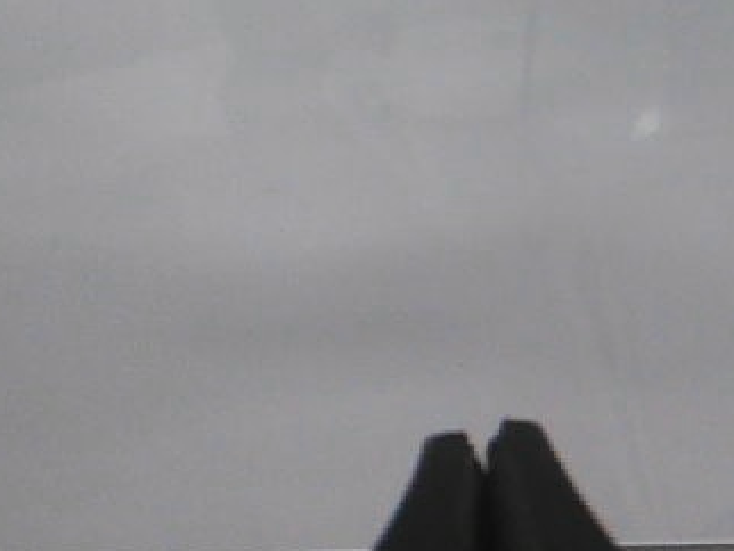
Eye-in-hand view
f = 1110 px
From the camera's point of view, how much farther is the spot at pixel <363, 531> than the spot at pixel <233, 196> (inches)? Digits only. 3.9
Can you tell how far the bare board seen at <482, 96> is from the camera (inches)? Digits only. 9.4
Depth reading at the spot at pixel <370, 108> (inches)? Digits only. 9.6
